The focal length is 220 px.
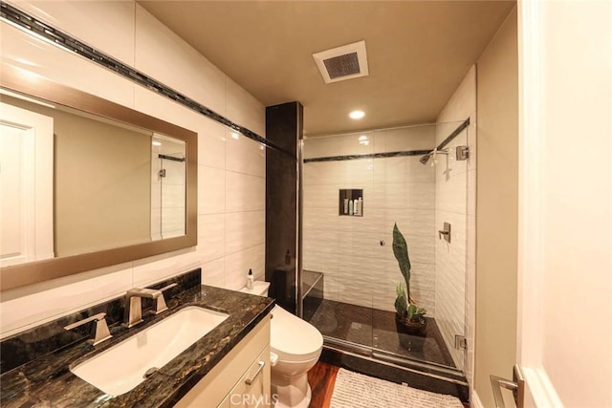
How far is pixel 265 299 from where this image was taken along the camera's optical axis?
3.66 ft

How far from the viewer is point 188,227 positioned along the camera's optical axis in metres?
1.23

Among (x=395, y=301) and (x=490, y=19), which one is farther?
(x=395, y=301)

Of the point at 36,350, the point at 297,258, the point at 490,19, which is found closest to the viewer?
the point at 36,350

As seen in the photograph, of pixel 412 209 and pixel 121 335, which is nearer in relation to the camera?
pixel 121 335

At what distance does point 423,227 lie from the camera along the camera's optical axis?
89.2 inches

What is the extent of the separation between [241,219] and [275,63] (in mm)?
1124

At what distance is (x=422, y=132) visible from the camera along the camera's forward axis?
223 cm

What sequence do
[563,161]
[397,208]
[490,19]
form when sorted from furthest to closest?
1. [397,208]
2. [490,19]
3. [563,161]

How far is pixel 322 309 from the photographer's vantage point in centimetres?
250

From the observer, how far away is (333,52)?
130cm

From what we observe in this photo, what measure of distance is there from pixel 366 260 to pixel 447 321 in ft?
2.91

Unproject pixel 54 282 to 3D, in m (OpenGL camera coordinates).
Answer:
(-0.86, -0.27, -0.74)

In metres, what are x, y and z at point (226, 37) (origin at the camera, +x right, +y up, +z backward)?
(-0.45, 0.93, -1.21)

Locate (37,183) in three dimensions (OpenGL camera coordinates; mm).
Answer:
(-893, 67, -718)

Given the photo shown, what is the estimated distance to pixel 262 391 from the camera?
3.39ft

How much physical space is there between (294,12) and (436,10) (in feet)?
2.22

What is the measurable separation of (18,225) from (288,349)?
130cm

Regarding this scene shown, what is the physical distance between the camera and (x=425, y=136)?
7.29 ft

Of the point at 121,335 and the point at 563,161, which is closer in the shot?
the point at 563,161

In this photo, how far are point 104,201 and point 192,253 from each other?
51 centimetres

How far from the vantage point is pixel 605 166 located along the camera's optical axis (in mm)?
314

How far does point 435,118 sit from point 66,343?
3027mm
